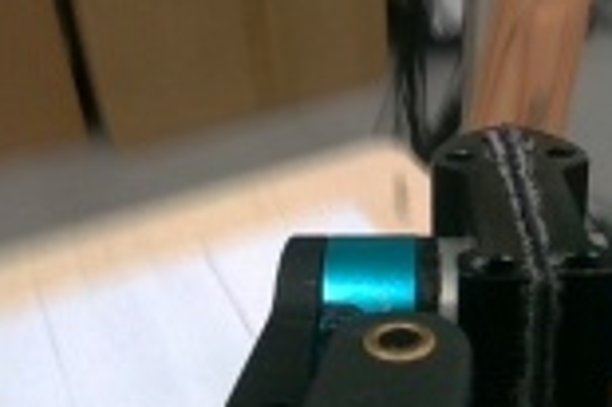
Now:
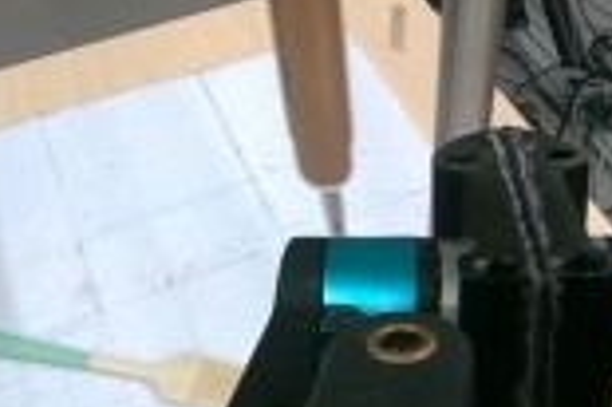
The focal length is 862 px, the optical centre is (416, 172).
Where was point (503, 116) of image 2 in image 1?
hidden
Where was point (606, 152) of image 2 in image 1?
out of view
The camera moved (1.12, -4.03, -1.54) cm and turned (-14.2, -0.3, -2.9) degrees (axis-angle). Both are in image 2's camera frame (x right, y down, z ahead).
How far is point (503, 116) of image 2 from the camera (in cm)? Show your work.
In image 1: hidden, so can't triangulate
Depth ≈ 70.6 cm
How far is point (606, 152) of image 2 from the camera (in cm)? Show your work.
In image 1: out of view, so can't triangulate
Depth ≈ 152.1 cm
